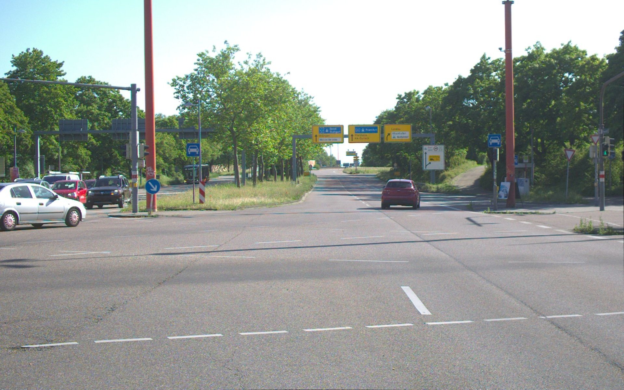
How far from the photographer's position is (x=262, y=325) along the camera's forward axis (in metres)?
11.7

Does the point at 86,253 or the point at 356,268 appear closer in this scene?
the point at 356,268

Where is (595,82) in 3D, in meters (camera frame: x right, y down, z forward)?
(18.37, -6.92, 71.67)

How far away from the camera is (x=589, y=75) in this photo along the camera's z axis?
7260cm

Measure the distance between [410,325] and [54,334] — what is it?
145 inches

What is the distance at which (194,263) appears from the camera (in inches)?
773

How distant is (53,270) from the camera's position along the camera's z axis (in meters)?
18.2

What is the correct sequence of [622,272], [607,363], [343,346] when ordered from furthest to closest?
1. [622,272]
2. [343,346]
3. [607,363]

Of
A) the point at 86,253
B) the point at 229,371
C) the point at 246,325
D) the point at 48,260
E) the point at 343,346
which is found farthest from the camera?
the point at 86,253

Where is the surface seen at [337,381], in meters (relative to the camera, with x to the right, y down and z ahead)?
(0.22, 1.47, 8.65)

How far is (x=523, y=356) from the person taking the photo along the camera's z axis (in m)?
9.83

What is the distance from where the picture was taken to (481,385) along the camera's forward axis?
850cm

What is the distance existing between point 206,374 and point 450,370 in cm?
197

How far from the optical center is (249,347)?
10221 millimetres

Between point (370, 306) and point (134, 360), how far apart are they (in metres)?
4.18

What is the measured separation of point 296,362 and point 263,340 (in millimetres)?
1279

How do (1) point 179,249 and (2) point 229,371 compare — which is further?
(1) point 179,249

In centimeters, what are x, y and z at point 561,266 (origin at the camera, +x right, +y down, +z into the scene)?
(424, 127, 1877)

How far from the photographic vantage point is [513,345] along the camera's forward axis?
10.5 m

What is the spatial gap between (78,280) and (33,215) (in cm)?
1670

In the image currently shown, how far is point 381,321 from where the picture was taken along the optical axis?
39.6ft

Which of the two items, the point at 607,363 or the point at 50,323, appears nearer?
the point at 607,363

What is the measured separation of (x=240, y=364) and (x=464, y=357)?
6.45 ft
